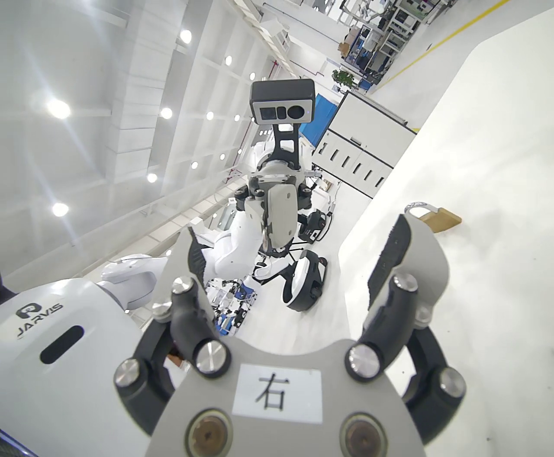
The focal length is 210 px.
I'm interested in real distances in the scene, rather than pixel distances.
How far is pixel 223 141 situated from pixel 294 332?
17.237 feet

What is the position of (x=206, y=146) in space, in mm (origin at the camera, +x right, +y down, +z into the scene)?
(-1986, -1933, 5391)

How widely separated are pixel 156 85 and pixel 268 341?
14.719 ft

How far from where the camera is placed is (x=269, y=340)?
2.87 meters

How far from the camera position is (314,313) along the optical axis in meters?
2.21

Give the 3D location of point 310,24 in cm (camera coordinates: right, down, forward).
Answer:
(70.6, -497.2, 497.7)

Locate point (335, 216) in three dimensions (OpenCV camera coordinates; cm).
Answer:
(86.3, -5.7, 329.3)

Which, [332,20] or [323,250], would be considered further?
[332,20]

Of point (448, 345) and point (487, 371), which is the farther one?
point (448, 345)

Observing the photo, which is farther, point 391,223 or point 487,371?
point 391,223

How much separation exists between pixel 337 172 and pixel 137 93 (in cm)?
340.8

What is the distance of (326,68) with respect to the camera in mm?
5803

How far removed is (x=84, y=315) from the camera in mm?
339

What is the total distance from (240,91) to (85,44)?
142.48 inches

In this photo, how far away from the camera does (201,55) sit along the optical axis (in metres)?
3.75

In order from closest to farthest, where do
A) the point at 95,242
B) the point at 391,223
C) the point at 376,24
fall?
1. the point at 391,223
2. the point at 95,242
3. the point at 376,24

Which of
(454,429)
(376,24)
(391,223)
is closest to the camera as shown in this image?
(454,429)

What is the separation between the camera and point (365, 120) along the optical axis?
6.833 feet

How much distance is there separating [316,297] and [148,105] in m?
4.08

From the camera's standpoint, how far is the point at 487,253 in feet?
0.68

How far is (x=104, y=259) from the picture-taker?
427.3 centimetres

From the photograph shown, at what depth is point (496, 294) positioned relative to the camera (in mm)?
181

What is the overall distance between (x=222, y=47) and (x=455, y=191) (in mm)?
5437
